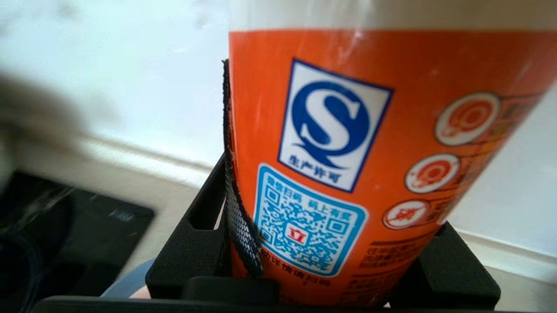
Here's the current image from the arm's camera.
Q1. In this picture, how far from the camera is the spot at pixel (157, 229)? A rough figure will do. Tell me briefly.
A1. 40 cm, roughly.

Q2. Checking: how far is the spot at pixel (160, 187) from my camera right now? A rough figure will do. Tell me briefly.
A2. Somewhere near 46 cm.

Q3. the camera and the spot at pixel (169, 209) less than 100 cm apart? True or false?
A3. True.

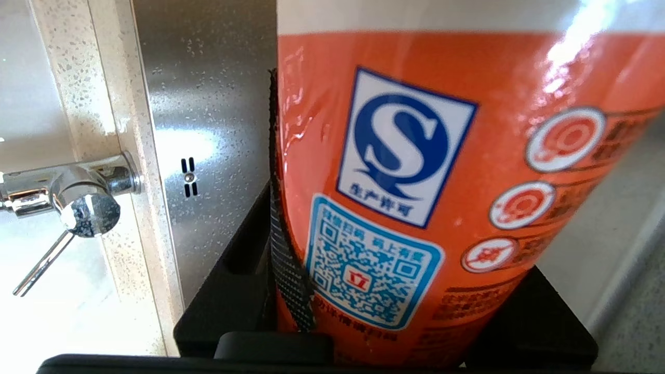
Q4. In this picture, how far from the camera is the spot at pixel (109, 196)? A rough figure will do. Tell me briefly.
A4. 31 cm, roughly.

Q5. Checking: how far is the spot at pixel (242, 197) from my camera right now? A rough figure will do. Tell me briefly.
A5. Somewhere near 45 cm.

Q6. the camera and the spot at pixel (79, 196) less than 10 cm apart? True or false?
A6. False.

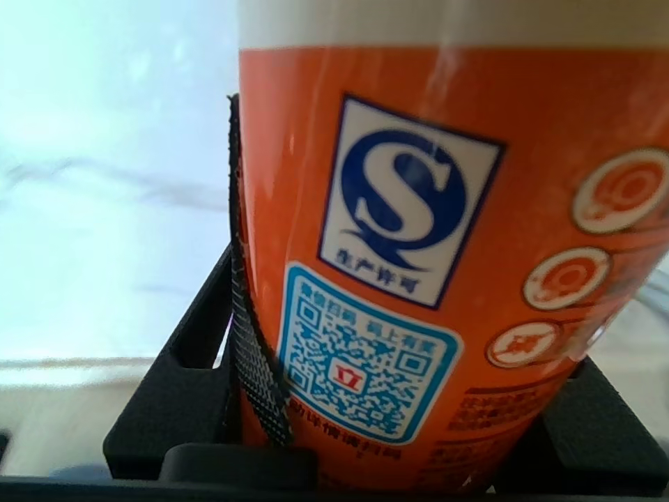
Q7. In this picture, how far from the camera is the spot at pixel (626, 368)? A rough figure will do. Tell me briefly.
A7. 63 cm, roughly.

Q8. Checking: how far is the spot at pixel (623, 343) from my camera right now? A rough figure will do. Tell me briefly.
A8. Somewhere near 60 cm.

Q9. the camera and the spot at pixel (186, 219) less than 100 cm apart? True or false?
A9. True.

